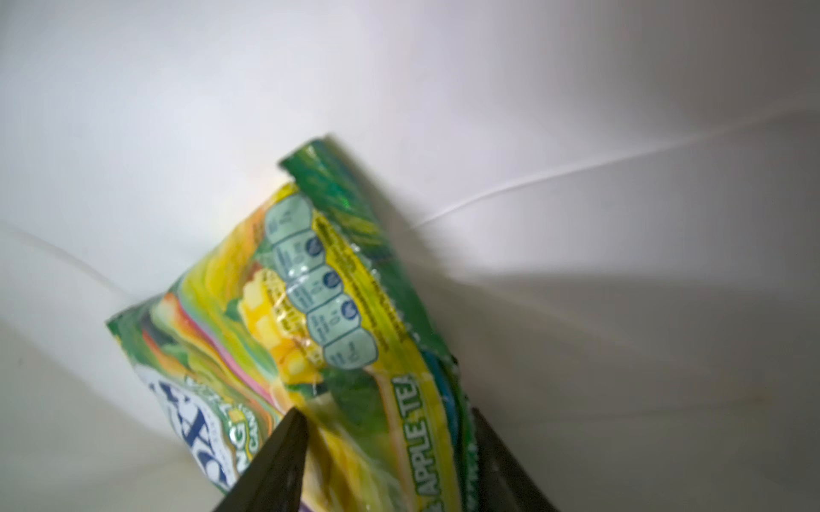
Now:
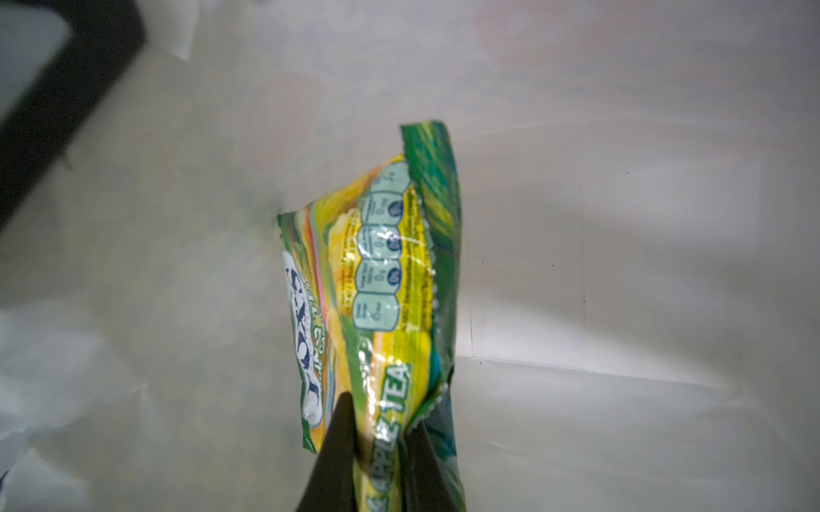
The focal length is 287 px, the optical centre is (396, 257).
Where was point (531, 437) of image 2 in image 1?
out of view
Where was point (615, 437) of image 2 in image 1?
out of view
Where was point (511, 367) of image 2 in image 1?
out of view
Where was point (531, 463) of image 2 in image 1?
out of view
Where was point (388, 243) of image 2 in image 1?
moved
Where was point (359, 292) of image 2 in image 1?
moved
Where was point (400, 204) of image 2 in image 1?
moved
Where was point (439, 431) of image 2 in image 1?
moved
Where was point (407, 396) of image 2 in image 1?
moved
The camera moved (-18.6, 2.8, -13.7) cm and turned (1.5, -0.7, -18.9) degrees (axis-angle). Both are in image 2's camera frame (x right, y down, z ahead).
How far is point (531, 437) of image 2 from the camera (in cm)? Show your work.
Same point in image 1: out of view, so can't triangulate
Depth ≈ 24.1 cm
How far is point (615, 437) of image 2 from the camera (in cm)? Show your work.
Same point in image 1: out of view, so can't triangulate
Depth ≈ 21.7 cm
